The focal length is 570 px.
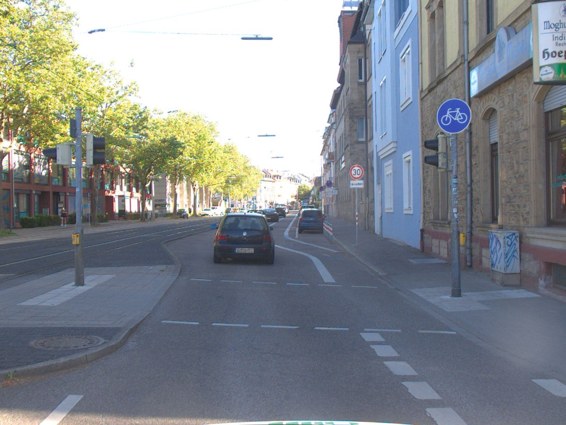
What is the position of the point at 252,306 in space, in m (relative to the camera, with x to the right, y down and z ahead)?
(-0.50, 1.45, 9.26)

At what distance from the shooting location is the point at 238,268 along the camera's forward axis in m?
14.9

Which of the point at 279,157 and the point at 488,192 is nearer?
the point at 488,192

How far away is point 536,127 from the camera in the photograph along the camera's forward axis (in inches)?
413

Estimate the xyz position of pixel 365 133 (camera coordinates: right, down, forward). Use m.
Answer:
(5.31, -4.83, 36.67)

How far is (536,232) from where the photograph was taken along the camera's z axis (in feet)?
34.0

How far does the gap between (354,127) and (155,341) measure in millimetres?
31170

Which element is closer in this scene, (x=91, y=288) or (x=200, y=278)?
(x=91, y=288)

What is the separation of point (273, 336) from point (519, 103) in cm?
714

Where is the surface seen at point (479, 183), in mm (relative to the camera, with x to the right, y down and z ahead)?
(4787, -664, 13936)

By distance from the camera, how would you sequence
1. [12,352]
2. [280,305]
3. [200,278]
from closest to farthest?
[12,352] → [280,305] → [200,278]

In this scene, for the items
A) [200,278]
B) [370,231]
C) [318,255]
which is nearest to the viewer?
[200,278]

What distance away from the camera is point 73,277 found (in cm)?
1221

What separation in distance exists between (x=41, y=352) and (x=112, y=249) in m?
15.6

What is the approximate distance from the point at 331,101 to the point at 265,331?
192 ft

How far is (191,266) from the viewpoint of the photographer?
49.6ft

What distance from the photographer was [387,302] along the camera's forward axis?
32.6 ft

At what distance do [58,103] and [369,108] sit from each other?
19712 mm

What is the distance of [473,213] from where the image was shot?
14.4m

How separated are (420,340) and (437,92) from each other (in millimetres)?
11611

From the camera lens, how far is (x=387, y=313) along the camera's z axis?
877cm

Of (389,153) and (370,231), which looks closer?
(389,153)

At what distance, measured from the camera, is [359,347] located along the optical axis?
6.54 metres
